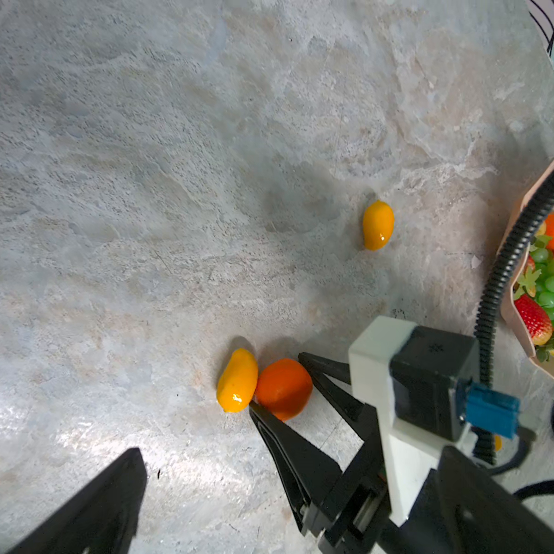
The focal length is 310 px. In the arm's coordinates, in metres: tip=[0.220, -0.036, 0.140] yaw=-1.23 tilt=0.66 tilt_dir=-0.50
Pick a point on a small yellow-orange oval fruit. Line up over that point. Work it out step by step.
Small yellow-orange oval fruit: at (235, 391)
Spot straight below the gripper: (191, 353)
Offset right in the image ≈ 0.024 m
Offset up in the image ≈ -0.022 m
Image right, in the arm's axes = (cos(yaw), sin(yaw)) = (cos(-1.23), sin(-1.23)) = (0.334, -0.942)
Image up, in the arm's axes = (-sin(yaw), cos(yaw)) = (0.942, 0.334)
Move = offset right × image right + offset up × image up = 0.024 × (0.334, -0.942) + (-0.022) × (0.942, 0.334) = (-0.013, -0.030) m
Goal = tip + move = (0.220, -0.036) + (-0.013, -0.030) = (0.207, -0.066) m
Distance to move = √((-0.013)² + (-0.030)²) = 0.033 m
Lined up already (within 0.02 m)? 0.033 ≥ 0.02, so no
